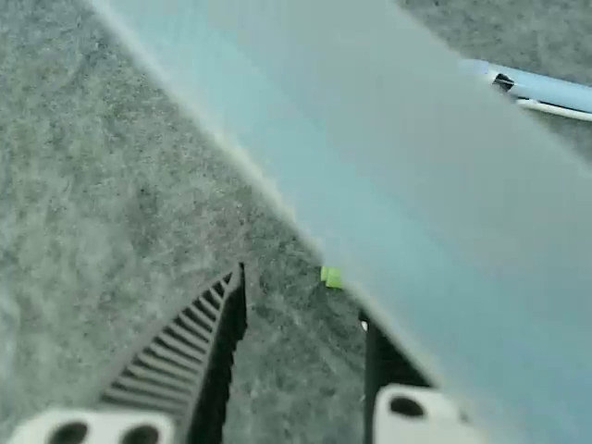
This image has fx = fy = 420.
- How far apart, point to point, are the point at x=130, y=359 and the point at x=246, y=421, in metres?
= 0.080
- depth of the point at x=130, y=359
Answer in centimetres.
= 8.8
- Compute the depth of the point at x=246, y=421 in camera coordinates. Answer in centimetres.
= 15.4
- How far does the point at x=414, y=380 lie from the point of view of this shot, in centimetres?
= 8.2
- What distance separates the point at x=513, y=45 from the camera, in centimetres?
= 19.3
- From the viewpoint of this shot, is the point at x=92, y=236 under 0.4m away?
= Yes
